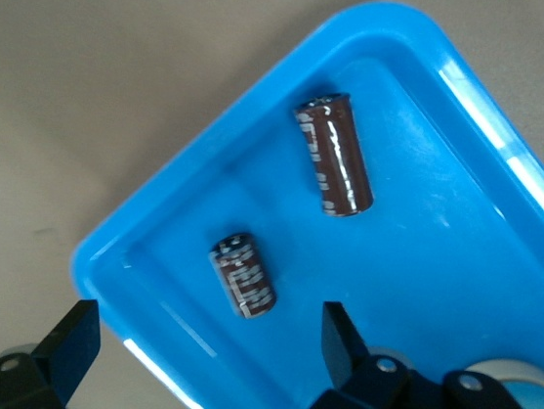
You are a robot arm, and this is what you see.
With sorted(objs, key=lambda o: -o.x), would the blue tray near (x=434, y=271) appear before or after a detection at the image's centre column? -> Before
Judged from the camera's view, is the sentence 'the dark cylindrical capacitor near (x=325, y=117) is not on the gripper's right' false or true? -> False
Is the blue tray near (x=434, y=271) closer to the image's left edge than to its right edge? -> No
